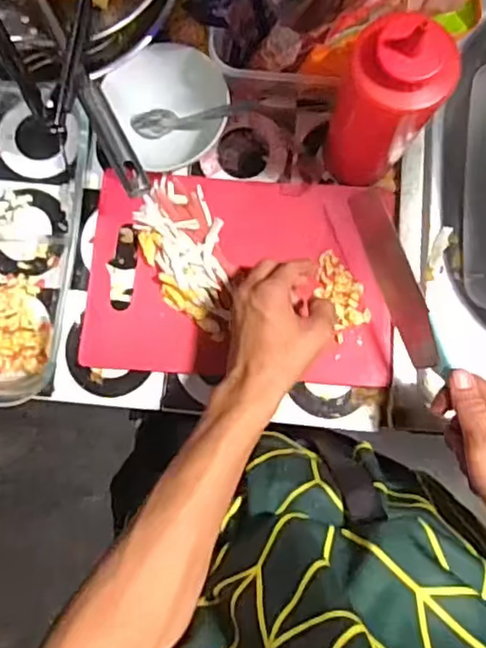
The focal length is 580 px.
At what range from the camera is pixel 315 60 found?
460 mm

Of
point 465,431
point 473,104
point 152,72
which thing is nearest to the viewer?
point 465,431

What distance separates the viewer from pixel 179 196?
541 millimetres

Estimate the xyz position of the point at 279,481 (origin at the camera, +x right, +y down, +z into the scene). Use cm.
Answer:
(2.7, 11.1, 46.1)

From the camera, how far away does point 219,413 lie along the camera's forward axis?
0.43 metres

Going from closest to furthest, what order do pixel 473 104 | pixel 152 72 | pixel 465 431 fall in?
pixel 465 431 → pixel 152 72 → pixel 473 104

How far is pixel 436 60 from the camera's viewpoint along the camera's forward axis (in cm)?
32.8

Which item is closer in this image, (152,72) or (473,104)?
(152,72)

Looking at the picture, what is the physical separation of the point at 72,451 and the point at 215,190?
1.03 meters

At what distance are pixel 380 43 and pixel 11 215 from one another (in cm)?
38.0

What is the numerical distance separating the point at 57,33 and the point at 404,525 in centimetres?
46.9

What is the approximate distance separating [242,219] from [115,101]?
0.542 ft

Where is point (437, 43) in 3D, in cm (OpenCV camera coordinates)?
(11.6, -16.6, 32.1)

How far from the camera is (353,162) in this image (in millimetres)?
495

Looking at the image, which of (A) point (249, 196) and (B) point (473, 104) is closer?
(A) point (249, 196)

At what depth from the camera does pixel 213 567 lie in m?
0.41

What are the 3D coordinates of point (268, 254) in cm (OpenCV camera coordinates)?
(2.4, -7.0, 56.5)

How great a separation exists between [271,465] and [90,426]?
3.386 ft

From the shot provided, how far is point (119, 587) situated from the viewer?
0.37m

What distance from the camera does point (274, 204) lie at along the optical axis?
0.55 metres

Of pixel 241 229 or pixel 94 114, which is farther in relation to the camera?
pixel 241 229

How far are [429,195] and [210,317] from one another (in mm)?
236

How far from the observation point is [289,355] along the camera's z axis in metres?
0.45
